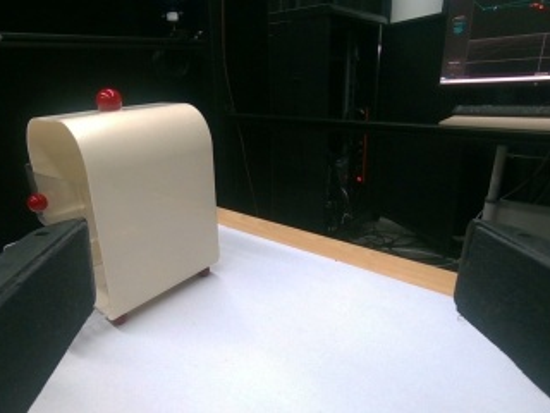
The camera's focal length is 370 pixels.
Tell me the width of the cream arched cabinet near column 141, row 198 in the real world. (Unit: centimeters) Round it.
19 centimeters
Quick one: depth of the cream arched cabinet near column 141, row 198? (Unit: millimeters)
372 millimeters
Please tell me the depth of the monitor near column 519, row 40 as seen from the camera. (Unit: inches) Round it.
51 inches
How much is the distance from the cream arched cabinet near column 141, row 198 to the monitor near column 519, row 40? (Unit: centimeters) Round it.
155 centimeters
